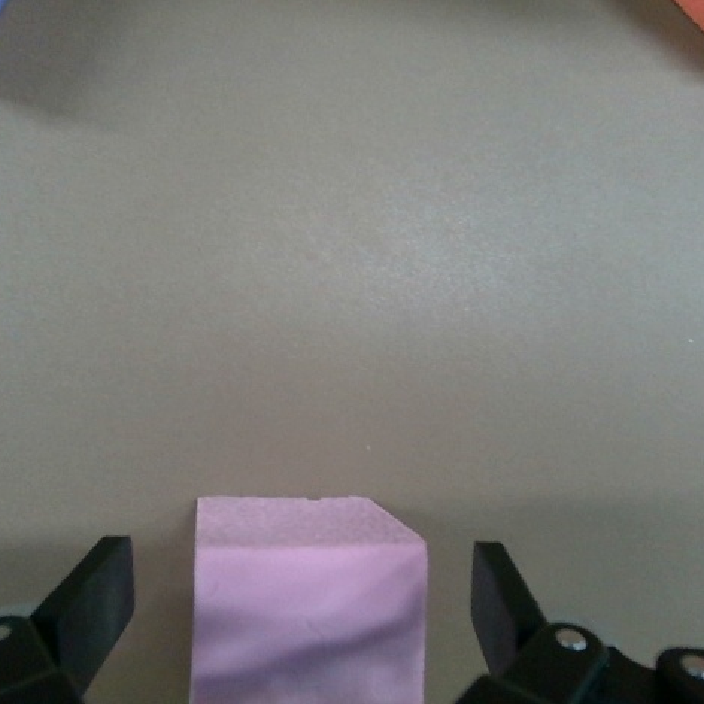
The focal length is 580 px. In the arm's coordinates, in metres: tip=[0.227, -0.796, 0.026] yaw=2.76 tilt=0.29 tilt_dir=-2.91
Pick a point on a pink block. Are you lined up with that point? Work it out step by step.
Pink block: pixel (308, 600)
Where the gripper would land: (303, 571)
Offset right in the image: about -0.004 m
Offset up in the image: about 0.003 m
Image right, in the arm's axes = (cos(yaw), sin(yaw)) = (cos(2.76), sin(2.76)) = (-0.928, 0.372)
Image up, in the arm's axes = (-sin(yaw), cos(yaw)) = (-0.372, -0.928)
Move = offset right * image right + offset up * image up = -0.004 * (-0.928, 0.372) + 0.003 * (-0.372, -0.928) = (0.003, -0.004) m
New position = tip + move = (0.227, -0.796) + (0.003, -0.004) = (0.230, -0.800) m
Length of the move = sqrt(0.003^2 + (-0.004)^2) = 0.005 m
Lined up (within 0.02 m)? 0.005 < 0.02, so yes
